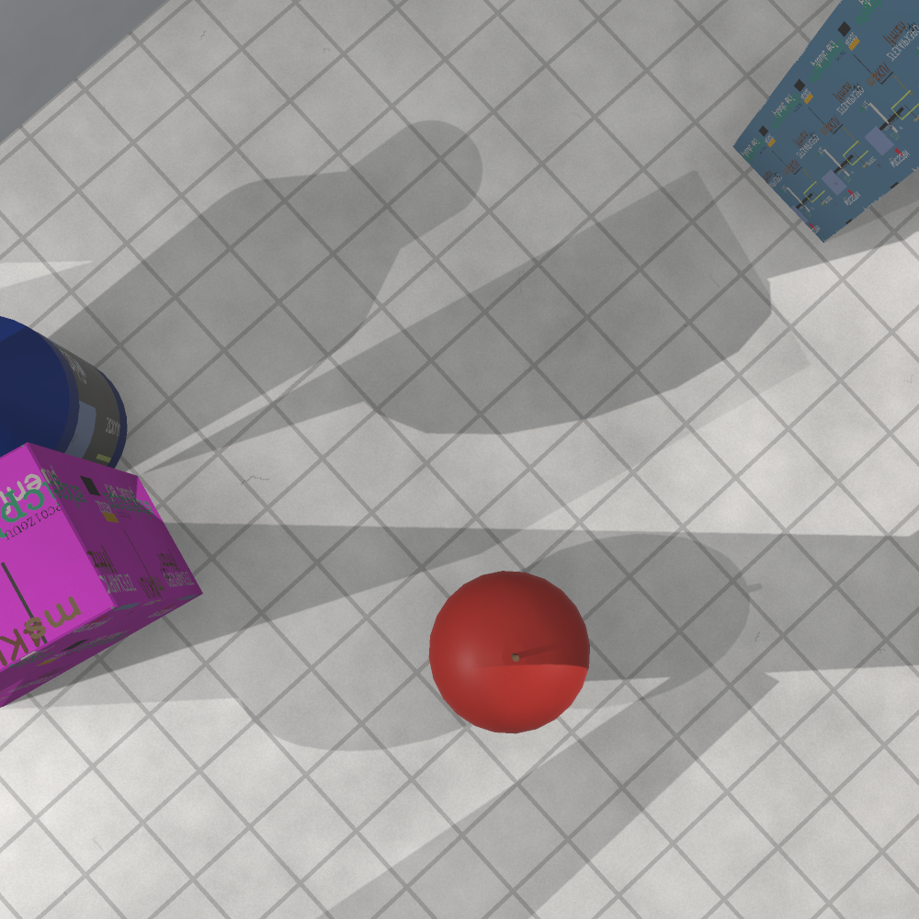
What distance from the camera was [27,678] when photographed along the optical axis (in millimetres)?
505

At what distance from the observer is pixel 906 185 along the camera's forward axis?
24.14 inches

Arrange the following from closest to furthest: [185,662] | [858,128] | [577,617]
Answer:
[858,128] < [577,617] < [185,662]

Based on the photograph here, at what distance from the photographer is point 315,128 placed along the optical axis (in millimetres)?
607

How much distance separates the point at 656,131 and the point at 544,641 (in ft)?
0.803

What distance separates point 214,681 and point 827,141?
34.6 cm

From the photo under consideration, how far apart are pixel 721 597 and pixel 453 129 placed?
24.6 cm

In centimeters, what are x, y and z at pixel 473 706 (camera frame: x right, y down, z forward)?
(0.6, 10.0, 53.7)

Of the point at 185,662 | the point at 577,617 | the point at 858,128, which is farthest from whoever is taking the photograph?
the point at 185,662

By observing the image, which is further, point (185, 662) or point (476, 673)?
point (185, 662)

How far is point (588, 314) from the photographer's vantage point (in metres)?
0.604

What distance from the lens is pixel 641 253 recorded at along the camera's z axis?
1.992ft

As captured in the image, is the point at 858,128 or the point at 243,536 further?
the point at 243,536

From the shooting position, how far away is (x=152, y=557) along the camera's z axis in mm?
521

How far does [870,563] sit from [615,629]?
4.71 inches

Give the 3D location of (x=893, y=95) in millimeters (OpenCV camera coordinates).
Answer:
(154, -129, 470)

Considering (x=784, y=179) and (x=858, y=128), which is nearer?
(x=858, y=128)

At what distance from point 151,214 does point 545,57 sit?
0.195m

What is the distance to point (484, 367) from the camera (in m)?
0.601

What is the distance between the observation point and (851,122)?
0.508 m

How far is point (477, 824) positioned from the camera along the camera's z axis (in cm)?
58.5

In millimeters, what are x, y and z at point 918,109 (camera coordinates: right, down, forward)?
(161, -122, 464)

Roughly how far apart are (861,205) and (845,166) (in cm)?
2.2
